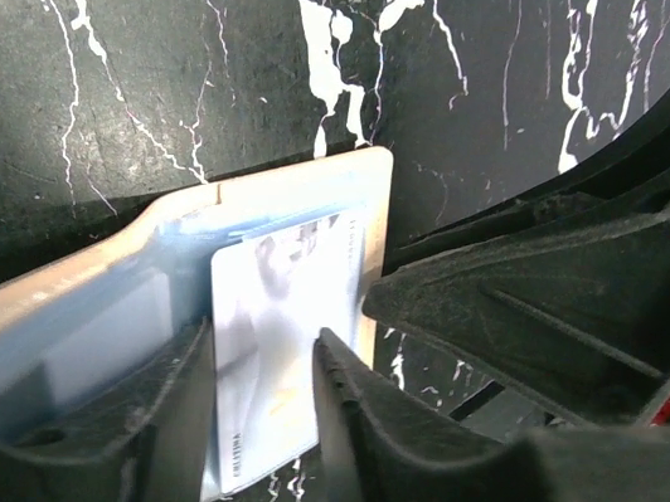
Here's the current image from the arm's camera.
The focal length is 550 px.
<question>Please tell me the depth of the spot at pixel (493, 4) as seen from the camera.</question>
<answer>roughly 0.19 m</answer>
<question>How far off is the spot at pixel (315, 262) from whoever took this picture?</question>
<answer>roughly 0.16 m</answer>
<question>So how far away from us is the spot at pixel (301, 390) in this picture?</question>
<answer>roughly 0.17 m</answer>
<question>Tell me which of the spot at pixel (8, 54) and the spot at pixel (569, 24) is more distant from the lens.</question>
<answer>the spot at pixel (569, 24)</answer>
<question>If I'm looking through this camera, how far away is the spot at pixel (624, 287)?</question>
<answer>roughly 0.15 m</answer>
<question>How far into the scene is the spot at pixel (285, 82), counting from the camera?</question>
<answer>roughly 0.14 m</answer>
